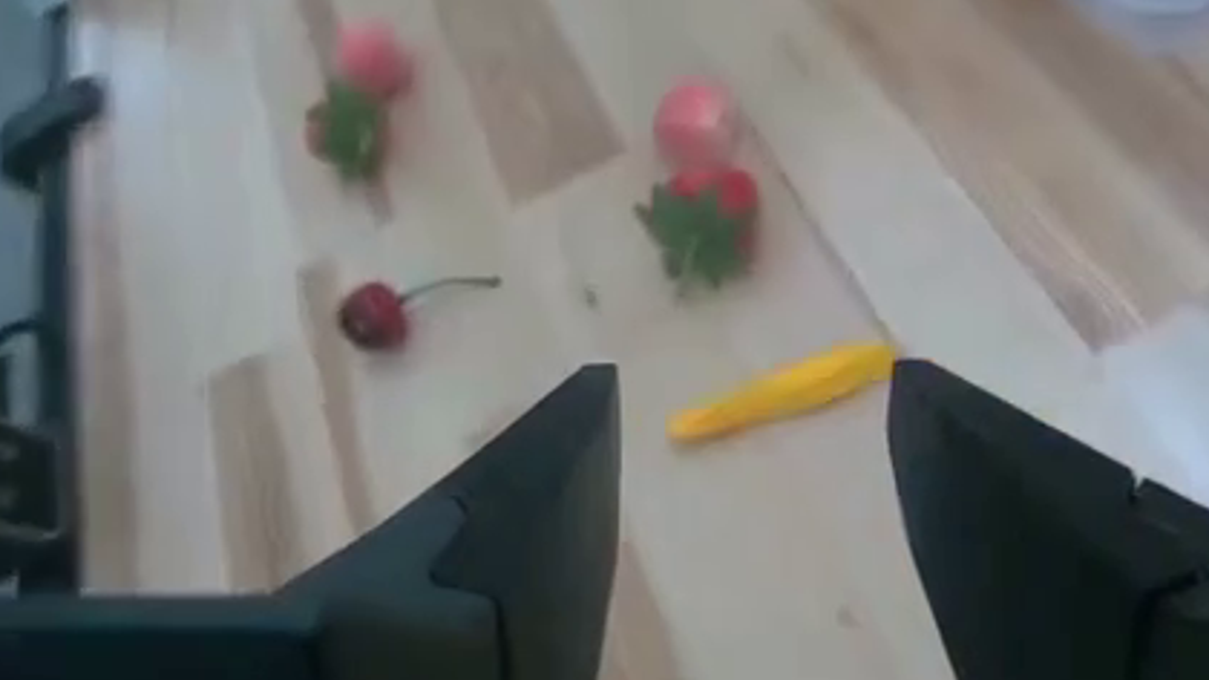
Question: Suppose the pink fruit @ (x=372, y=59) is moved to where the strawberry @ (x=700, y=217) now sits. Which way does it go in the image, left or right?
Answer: right

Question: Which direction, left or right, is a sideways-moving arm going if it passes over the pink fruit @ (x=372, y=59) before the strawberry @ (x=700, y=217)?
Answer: right

